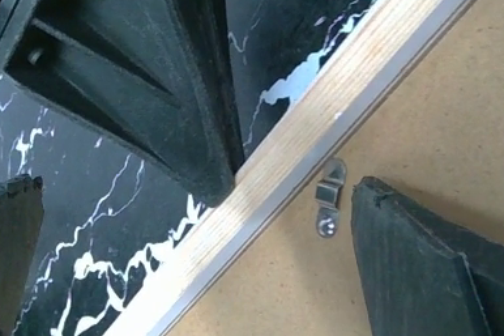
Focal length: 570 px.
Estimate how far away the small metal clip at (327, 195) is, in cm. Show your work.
Real size: about 2.3 cm
Edge pixels: (321, 235), (334, 158)
Size in pixels = sqrt((334 - 321)^2 + (235 - 158)^2) = 78 px
Distance = focal length * real size / size in pixels = 570 * 2.3 / 78 = 16.8 cm
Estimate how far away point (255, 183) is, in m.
0.17
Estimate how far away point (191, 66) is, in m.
0.16
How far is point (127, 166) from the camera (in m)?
0.27
